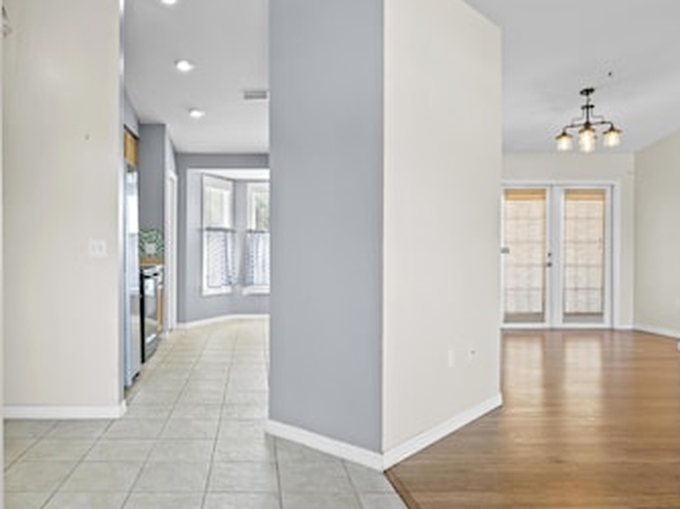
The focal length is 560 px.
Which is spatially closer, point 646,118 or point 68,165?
point 68,165

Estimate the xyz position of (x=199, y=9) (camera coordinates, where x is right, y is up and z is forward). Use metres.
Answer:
(-1.15, 1.97, 4.48)

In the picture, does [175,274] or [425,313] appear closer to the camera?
[425,313]

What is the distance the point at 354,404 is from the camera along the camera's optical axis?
2954 mm

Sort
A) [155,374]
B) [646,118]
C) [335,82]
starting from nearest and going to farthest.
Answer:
[335,82] → [155,374] → [646,118]

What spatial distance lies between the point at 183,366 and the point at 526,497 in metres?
3.62

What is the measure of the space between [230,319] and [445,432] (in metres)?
6.28

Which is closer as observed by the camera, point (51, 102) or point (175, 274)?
point (51, 102)

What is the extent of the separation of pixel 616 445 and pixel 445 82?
7.69 ft

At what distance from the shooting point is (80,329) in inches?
136

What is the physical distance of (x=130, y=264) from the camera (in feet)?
13.6

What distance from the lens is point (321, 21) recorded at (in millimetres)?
3125

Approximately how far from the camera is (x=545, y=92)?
6.61m

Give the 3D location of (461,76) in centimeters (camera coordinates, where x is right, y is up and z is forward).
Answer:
(73, 112, 377)

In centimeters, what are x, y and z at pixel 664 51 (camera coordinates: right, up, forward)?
(297, 189, 593)

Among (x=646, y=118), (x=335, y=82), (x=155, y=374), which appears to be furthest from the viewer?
(x=646, y=118)

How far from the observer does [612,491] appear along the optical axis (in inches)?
109

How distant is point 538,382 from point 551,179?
4528 mm

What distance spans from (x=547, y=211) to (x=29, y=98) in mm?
7429

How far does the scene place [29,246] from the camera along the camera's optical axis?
3.42m

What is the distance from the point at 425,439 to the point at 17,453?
226 centimetres

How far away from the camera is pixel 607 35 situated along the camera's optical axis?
5454mm

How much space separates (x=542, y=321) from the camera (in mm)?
8860
